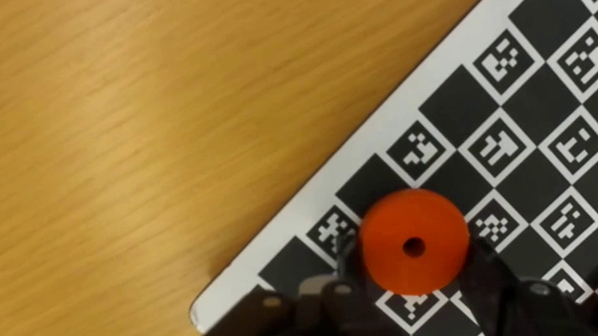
Question: Going by the photo, to move the round orange block at (x=412, y=229) to where the checkered marker board at (x=560, y=119) is, would you go right or left?
Answer: right

Question: Relative to the photo, should the round orange block at (x=412, y=229) be pushed down or up so it arrives at the checkered marker board at (x=560, y=119)?
Answer: up

Question: width of the round orange block at (x=412, y=229) more than 2 cm? Return a boolean.
Answer: true

